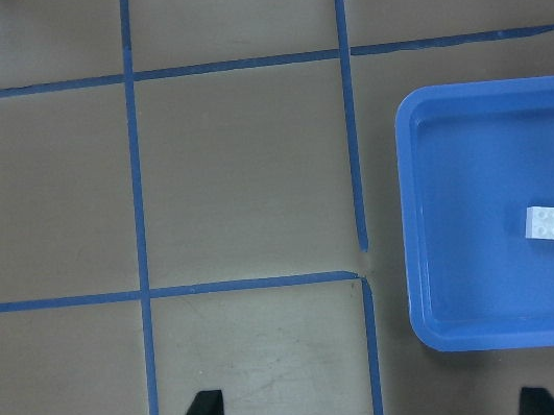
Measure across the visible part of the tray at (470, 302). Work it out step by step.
Real size ≈ 26.4 cm
Edges: (529, 79), (548, 345)
Size in pixels = sqrt((548 - 529)^2 + (345 - 79)^2) = 267 px
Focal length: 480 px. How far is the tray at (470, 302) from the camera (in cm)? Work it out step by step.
Depth = focal length * real size / size in pixels = 480 * 26.4 / 267 = 47.5 cm
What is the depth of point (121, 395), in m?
0.522
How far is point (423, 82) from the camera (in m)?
0.518
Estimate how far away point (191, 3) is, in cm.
53.5
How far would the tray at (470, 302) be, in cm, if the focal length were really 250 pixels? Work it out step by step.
Depth = focal length * real size / size in pixels = 250 * 26.4 / 267 = 24.7 cm
